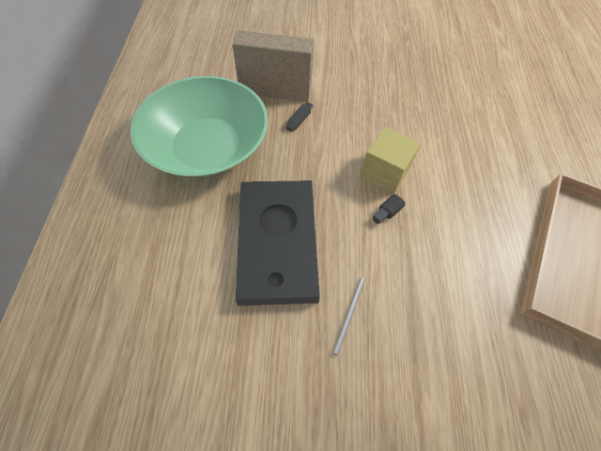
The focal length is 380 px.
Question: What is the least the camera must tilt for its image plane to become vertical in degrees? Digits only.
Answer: 60

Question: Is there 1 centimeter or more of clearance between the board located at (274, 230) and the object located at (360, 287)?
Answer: yes

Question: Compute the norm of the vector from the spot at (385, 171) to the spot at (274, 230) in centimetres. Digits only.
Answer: 11

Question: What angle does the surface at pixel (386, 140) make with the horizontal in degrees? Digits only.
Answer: 0

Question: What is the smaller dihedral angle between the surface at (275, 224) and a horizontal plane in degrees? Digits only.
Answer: 0

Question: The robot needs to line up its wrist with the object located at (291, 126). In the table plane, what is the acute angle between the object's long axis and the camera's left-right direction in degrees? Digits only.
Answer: 58

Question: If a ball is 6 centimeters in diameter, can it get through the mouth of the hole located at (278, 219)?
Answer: no

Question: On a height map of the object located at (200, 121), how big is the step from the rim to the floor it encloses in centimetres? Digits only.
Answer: 3

